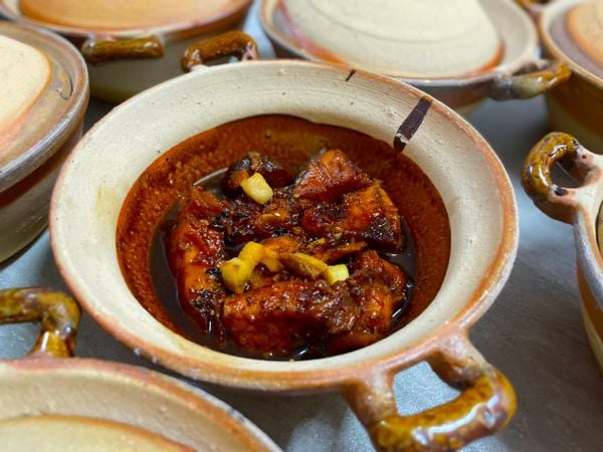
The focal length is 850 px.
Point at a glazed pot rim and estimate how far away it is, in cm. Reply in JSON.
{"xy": [340, 370], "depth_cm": 32.0}
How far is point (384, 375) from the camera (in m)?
0.32
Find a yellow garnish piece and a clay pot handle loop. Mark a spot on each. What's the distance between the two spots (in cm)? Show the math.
Yellow garnish piece: at (236, 273), depth ≈ 38.2 cm
Clay pot handle loop: at (544, 168), depth ≈ 38.8 cm
Gap in the image plane ≈ 14.7 cm
Depth gap = 38.8 - 38.2 = 0.6 cm
Straight-line distance = √(gap in the image plane² + depth gap²) = √(14.7² + 0.6²) = 14.7 cm
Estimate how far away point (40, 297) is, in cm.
33.2
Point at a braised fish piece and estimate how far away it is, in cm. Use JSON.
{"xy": [330, 178], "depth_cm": 42.1}
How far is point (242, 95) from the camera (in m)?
0.44
